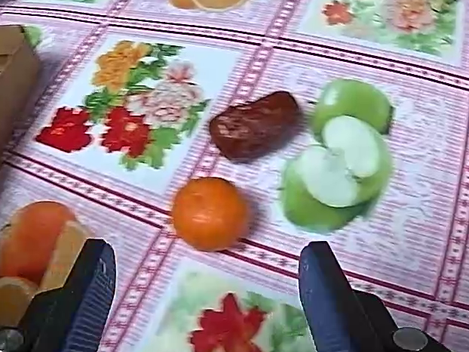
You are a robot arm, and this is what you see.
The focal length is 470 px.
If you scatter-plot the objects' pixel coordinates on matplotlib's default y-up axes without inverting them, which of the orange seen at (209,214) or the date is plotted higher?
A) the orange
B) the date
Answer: A)
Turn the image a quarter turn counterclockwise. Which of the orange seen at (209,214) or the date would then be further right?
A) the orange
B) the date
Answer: A)
